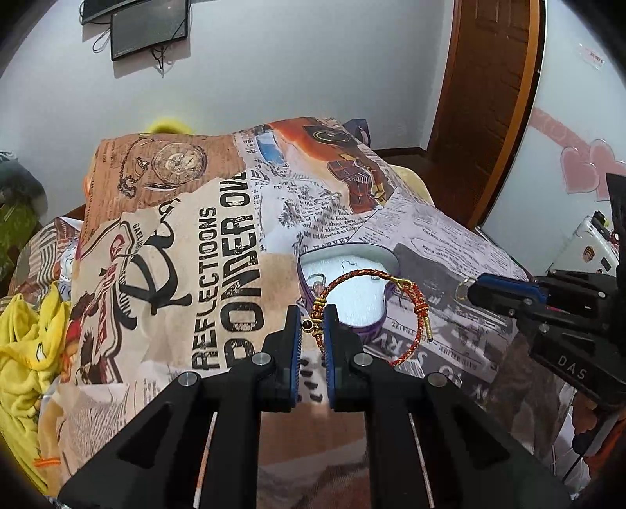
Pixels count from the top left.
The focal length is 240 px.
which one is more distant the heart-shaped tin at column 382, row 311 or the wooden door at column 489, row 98 wooden door
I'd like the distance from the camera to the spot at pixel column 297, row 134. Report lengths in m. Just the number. 0.611
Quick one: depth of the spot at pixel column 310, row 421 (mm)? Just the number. 138
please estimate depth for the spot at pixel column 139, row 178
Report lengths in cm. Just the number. 38.4
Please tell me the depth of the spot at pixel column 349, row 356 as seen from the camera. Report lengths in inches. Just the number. 3.2
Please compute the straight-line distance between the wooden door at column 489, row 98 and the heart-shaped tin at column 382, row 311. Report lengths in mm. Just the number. 1933
